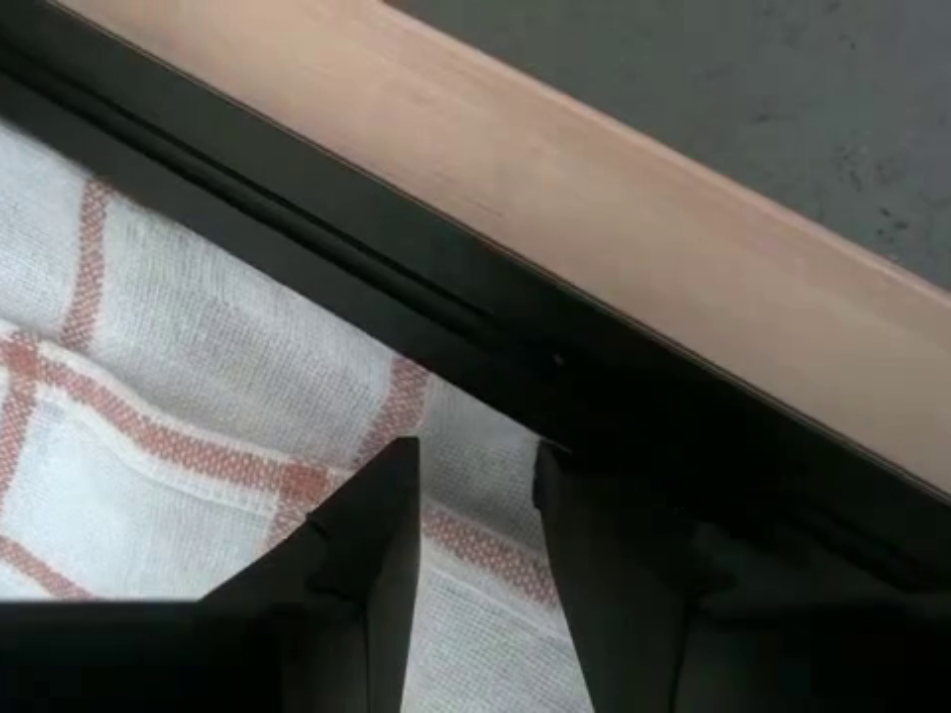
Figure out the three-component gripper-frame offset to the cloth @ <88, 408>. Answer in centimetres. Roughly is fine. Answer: left 7, then up 0, then forward 1
